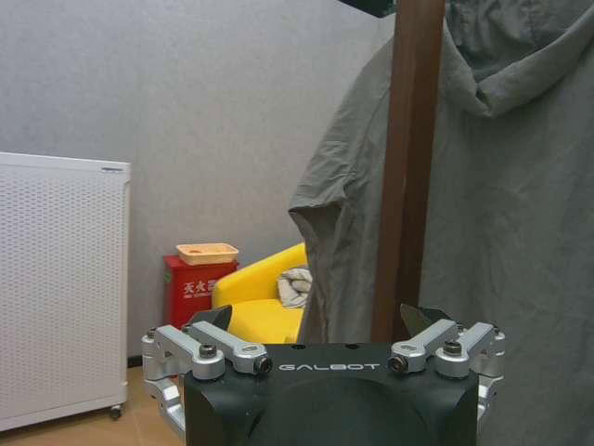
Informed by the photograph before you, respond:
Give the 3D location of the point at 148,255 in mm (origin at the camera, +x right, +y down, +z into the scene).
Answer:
(-799, 141, 1946)

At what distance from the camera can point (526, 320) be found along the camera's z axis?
37.0 centimetres

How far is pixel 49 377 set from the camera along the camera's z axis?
56.90 inches

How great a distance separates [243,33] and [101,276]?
1.462 m

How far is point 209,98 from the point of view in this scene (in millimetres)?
1973

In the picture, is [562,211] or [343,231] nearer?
[562,211]

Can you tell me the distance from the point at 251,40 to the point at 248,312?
148.5cm

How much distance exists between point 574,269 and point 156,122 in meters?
1.899

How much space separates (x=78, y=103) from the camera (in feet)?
5.481

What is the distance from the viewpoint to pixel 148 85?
1.811 metres

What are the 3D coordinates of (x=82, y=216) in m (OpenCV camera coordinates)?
(-0.847, -0.046, 1.419)

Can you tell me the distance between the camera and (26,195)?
1314 millimetres

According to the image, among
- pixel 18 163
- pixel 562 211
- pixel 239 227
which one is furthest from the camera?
pixel 239 227

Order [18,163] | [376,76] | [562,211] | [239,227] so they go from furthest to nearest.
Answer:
[239,227] > [18,163] > [376,76] > [562,211]

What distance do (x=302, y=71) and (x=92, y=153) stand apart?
4.175 ft

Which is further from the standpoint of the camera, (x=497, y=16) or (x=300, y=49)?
(x=300, y=49)

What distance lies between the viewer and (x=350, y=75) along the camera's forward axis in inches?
94.26

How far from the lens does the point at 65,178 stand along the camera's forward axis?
136.8cm

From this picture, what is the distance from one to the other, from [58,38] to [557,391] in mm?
2062

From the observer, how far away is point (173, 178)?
194.5 centimetres

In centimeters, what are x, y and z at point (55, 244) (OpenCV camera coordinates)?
(-93.1, 6.2, 138.6)

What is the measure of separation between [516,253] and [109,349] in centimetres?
163.7

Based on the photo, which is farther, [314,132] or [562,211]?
[314,132]
